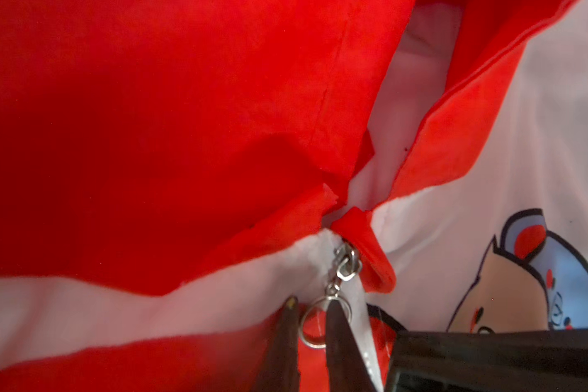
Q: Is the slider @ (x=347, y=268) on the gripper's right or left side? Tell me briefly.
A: Should be right.
